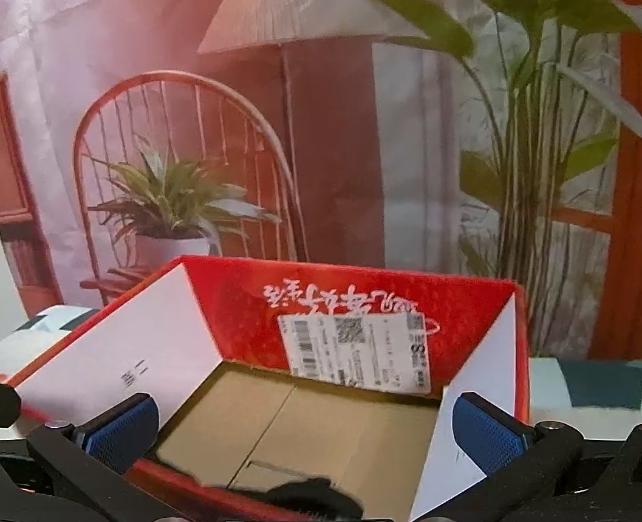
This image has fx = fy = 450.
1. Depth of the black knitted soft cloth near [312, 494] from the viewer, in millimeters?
269
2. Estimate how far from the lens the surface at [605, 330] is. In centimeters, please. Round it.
49
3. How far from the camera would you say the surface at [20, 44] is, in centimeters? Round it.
61
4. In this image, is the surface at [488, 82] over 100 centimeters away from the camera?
No
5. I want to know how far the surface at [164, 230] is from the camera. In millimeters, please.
670
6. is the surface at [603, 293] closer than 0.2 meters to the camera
No
